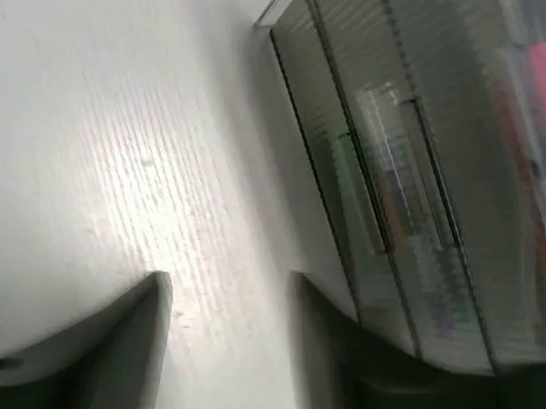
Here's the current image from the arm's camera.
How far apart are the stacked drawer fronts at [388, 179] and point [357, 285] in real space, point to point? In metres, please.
The real-world distance between the stacked drawer fronts at [388, 179] and point [357, 285] is approximately 0.090 m.
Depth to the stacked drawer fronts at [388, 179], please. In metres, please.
The stacked drawer fronts at [388, 179] lies at roughly 0.231 m from the camera.
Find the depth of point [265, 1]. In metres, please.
The distance from the camera to point [265, 1] is 0.317 m.
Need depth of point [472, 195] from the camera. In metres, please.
The z-distance from the camera to point [472, 195] is 0.189 m.
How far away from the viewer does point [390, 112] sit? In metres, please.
The z-distance from the camera to point [390, 112] is 0.220 m.
